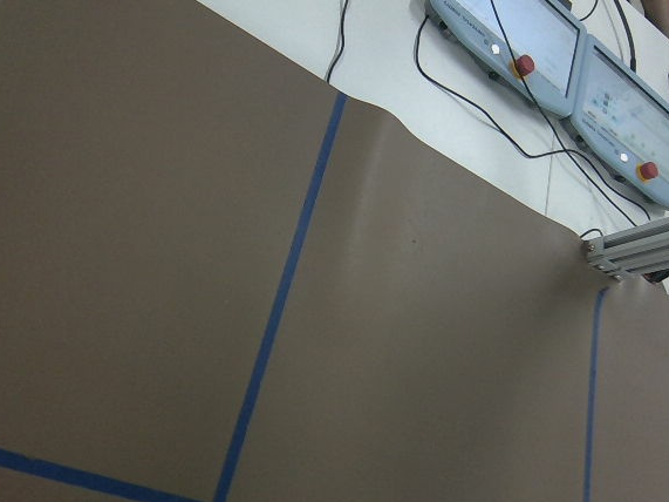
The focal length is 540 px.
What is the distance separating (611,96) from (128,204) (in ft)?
2.849

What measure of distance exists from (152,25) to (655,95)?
948mm

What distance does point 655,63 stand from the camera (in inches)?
44.92

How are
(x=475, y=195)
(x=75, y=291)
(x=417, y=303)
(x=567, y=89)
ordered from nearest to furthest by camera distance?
(x=75, y=291) < (x=417, y=303) < (x=475, y=195) < (x=567, y=89)

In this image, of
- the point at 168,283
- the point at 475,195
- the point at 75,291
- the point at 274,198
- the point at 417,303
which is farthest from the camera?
the point at 475,195

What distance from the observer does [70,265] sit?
15.31 inches

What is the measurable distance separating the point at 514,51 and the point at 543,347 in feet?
1.583

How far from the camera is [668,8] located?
1418 mm

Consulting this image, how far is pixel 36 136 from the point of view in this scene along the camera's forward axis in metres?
0.400

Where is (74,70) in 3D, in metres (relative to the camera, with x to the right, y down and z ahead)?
(-0.203, -0.141, 0.426)

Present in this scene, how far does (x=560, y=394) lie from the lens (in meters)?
0.603

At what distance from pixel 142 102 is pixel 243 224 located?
12.8cm

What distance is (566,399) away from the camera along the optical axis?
605 mm

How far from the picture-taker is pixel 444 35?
2.698 ft

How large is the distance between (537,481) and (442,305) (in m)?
0.206

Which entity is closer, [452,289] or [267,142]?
[267,142]

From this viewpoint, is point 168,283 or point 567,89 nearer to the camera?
point 168,283

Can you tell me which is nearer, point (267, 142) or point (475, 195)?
point (267, 142)

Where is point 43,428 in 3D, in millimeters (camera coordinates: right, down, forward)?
(-193, 118, 355)

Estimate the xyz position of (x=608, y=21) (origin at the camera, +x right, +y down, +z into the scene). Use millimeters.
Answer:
(537, -449, 1085)

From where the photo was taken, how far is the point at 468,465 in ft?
1.694

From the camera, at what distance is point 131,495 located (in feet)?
1.214

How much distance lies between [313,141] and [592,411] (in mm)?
437
